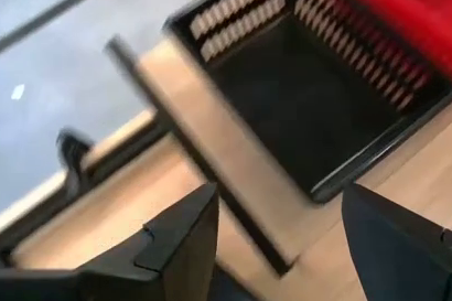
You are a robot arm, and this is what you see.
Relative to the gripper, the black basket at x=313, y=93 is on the right.
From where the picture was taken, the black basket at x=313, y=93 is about 271 mm away.
